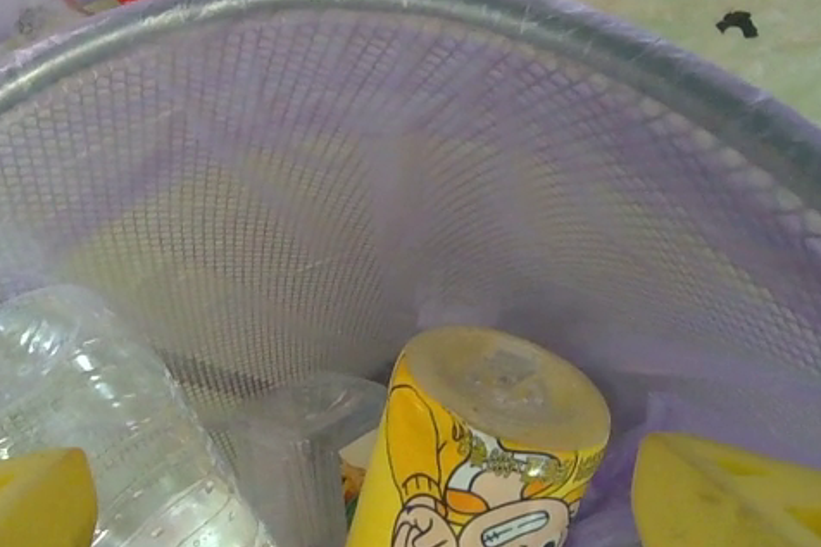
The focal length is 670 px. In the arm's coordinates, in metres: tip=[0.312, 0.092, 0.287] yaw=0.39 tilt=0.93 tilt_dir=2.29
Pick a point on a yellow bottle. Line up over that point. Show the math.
Yellow bottle: at (492, 437)
Spot straight below the gripper: (523, 491)
Gap right in the picture: about -0.005 m
Gap up in the picture: about 0.014 m
Picture right, in the arm's axes = (cos(yaw), sin(yaw)) = (cos(0.39), sin(0.39)) = (0.925, 0.380)
Picture up, in the arm's axes = (-sin(yaw), cos(yaw)) = (-0.380, 0.925)
Move = gap right * picture right + gap up * picture up = -0.005 * (0.925, 0.380) + 0.014 * (-0.380, 0.925) = (-0.010, 0.011) m
Target = tip + move = (0.312, 0.092) + (-0.010, 0.011) = (0.302, 0.103) m
Length of the move = sqrt((-0.010)^2 + 0.011^2) = 0.015 m
Already lined up (within 0.02 m)? 0.015 < 0.02, so yes
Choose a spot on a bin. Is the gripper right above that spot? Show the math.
Bin: at (304, 166)
Spot straight below the gripper: (523, 491)
Gap right in the picture: about -0.040 m
Gap up in the picture: about 0.085 m
Picture right, in the arm's axes = (cos(yaw), sin(yaw)) = (cos(0.39), sin(0.39)) = (0.925, 0.380)
Picture up, in the arm's axes = (-sin(yaw), cos(yaw)) = (-0.380, 0.925)
Move = gap right * picture right + gap up * picture up = -0.040 * (0.925, 0.380) + 0.085 * (-0.380, 0.925) = (-0.069, 0.063) m
Target = tip + move = (0.312, 0.092) + (-0.069, 0.063) = (0.243, 0.155) m
Length of the move = sqrt((-0.069)^2 + 0.063^2) = 0.093 m
Lined up (within 0.02 m)? 0.093 >= 0.02, so no
